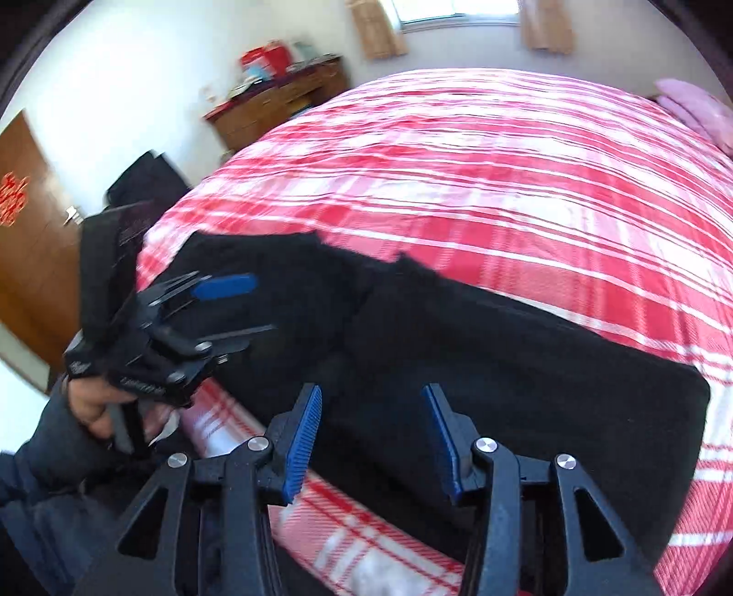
### How far is pixel (196, 309) from where the picture was taken? In inches, please. Digits only.
9.4

### Length of the straight line joining pixel (530, 268) and the wooden dresser at pixel (280, 100)? In inches, please. Digits only.
78.8

### Estimate depth: pixel (381, 233). In inches, please. Digits only.
9.7

### Check whether the distance from the camera to the wooden dresser at pixel (280, 100) is below 30 inches.
no

### how far away is pixel (274, 517) from the camera in this shot
In inches, please. Digits only.
5.5

### how far away is pixel (530, 268) from the camera in this shot
In inches, please. Digits only.
7.0

### What's the distance from my viewpoint to pixel (172, 369)? In inches, please. Digits only.
4.4

